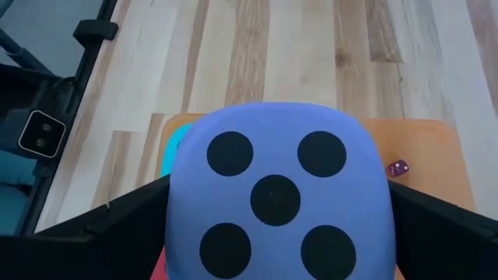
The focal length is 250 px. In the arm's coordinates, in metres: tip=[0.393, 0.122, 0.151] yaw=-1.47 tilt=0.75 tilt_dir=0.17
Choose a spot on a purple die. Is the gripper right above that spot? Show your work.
Purple die: pixel (278, 216)
Going straight down, the gripper lands at: (274, 183)
Error right in the picture ≈ 0.000 m
Error up in the picture ≈ -0.016 m
Picture right, in the arm's axes = (cos(yaw), sin(yaw)) = (cos(-1.47), sin(-1.47)) = (0.101, -0.995)
Picture up, in the arm's axes = (-sin(yaw), cos(yaw)) = (0.995, 0.101)
Move = error right × picture right + error up × picture up = 0.000 × (0.101, -0.995) + (-0.016) × (0.995, 0.101) = (-0.016, -0.002) m
Goal = tip + move = (0.393, 0.122) + (-0.016, -0.002) = (0.377, 0.120) m
Length of the move = √((-0.016)² + (-0.002)²) = 0.016 m
Lined up (within 0.02 m)? 0.016 < 0.02, so yes
